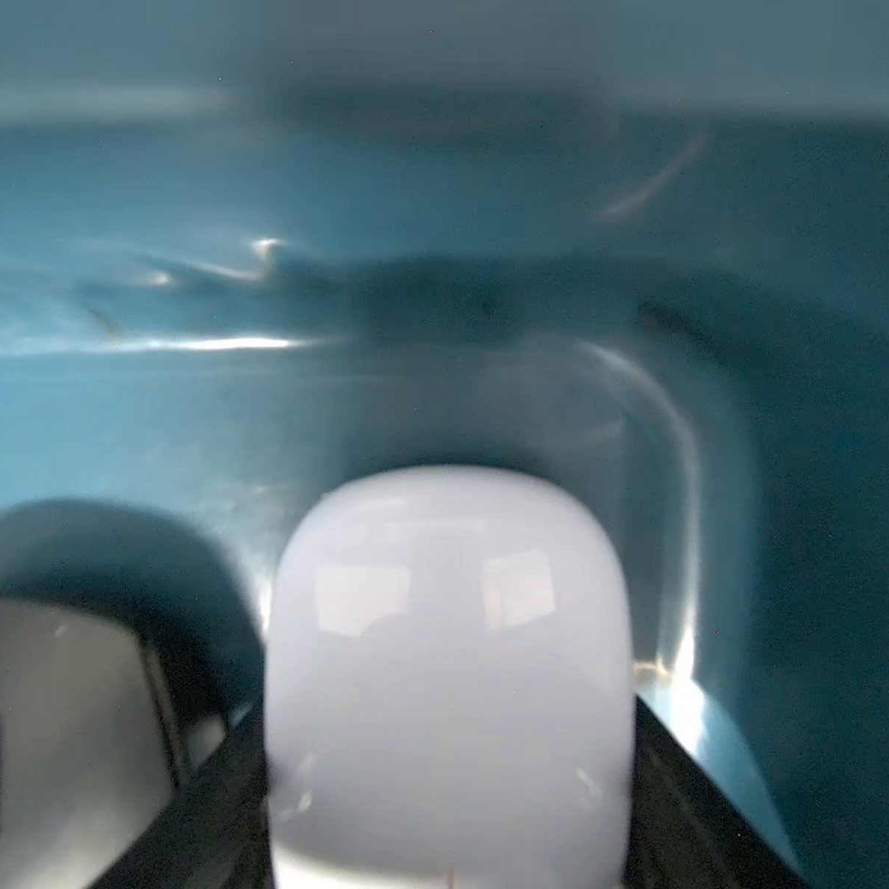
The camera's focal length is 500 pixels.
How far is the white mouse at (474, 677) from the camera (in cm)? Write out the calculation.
Actual span ≈ 5.5 cm
Edges: (267, 677), (632, 677)
Apparent span = 632 - 267 = 365 px
Depth = focal length * actual span / apparent span = 500 * 5.5 / 365 = 7.5 cm
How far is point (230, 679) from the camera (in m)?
0.098
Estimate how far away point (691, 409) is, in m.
0.086
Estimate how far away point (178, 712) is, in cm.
8.3
